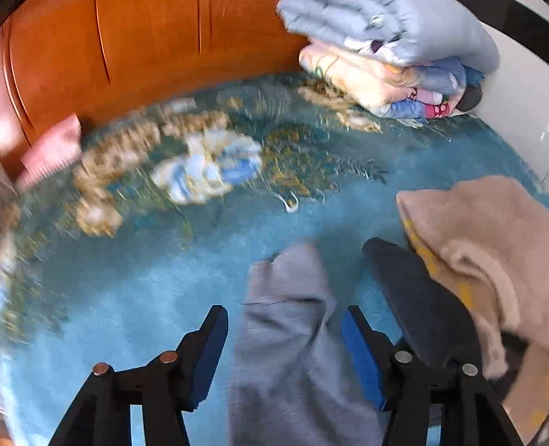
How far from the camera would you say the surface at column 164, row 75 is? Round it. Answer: 54 centimetres
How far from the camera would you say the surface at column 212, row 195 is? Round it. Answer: 37 centimetres
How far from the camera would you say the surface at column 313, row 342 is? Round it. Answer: 24 centimetres
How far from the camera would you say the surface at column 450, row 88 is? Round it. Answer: 50 centimetres
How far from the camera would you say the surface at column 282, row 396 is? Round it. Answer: 20 centimetres
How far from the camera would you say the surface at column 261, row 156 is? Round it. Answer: 43 centimetres
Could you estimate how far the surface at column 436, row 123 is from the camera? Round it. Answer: 61 centimetres
